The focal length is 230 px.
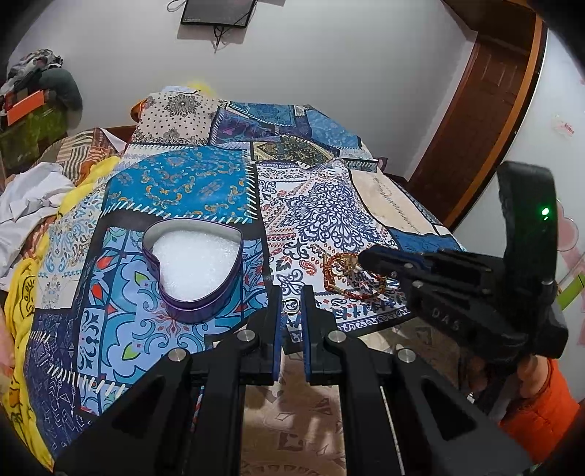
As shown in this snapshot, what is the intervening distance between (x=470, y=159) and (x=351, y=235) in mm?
1872

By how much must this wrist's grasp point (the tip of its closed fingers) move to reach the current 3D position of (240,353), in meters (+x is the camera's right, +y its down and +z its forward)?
(-0.018, 0.006, -0.061)

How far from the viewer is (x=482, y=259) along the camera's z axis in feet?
0.463

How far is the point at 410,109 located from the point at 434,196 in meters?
0.825

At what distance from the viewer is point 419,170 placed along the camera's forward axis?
6.417ft

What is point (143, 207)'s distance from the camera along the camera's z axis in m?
0.226

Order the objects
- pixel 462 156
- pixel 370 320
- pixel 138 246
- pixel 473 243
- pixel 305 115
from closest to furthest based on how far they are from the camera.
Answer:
pixel 370 320, pixel 138 246, pixel 305 115, pixel 473 243, pixel 462 156

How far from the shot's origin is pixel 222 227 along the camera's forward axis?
218 mm

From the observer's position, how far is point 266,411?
0.110 m

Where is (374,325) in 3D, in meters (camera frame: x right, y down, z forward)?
(0.063, 0.069, 0.158)

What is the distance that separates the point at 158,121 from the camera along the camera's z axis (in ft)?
1.521

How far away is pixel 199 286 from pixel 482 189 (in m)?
1.390

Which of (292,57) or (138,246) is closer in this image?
(138,246)

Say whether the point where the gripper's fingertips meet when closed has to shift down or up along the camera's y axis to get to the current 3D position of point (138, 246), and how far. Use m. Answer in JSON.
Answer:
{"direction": "up", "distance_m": 0.024}

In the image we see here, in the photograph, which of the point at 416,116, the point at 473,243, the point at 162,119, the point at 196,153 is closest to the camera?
the point at 196,153

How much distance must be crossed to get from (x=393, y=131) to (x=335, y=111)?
2.034ft

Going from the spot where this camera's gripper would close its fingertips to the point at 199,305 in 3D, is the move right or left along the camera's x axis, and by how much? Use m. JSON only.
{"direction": "left", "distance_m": 0.072}

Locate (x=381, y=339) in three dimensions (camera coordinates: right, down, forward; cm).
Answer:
(6.6, 7.7, 14.5)

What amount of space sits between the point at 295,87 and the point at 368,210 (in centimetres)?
135.6

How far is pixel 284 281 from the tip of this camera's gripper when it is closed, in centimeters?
5.8

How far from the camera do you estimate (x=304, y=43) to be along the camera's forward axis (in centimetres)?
103.7

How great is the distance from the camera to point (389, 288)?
0.670ft

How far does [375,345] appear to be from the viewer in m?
0.141

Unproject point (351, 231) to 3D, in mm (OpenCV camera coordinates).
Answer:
(66, -6, 248)

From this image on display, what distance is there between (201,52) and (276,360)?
1.528 metres

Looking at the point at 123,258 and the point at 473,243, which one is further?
the point at 473,243

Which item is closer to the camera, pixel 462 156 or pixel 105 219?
pixel 105 219
